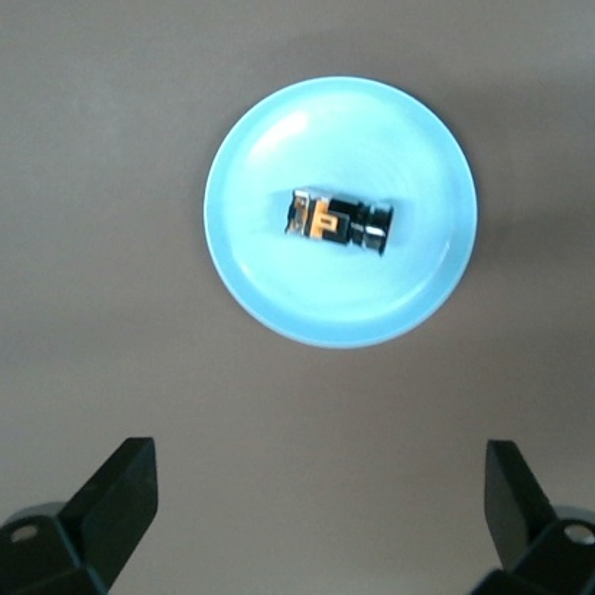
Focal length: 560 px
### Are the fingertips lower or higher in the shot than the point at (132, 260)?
lower

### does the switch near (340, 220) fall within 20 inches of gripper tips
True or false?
true

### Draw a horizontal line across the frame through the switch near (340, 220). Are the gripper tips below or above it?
below

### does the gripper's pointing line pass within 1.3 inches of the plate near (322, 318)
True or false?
true

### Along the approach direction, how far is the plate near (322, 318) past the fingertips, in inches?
9.6 inches

